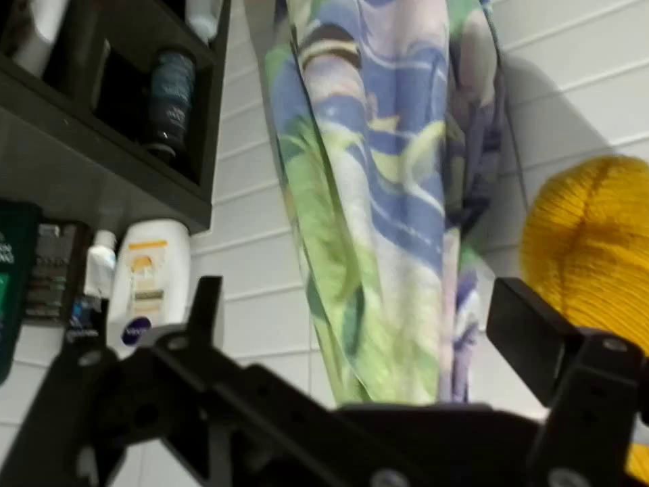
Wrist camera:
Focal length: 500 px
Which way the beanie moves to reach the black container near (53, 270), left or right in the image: left.
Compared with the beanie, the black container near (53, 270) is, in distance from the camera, farther.
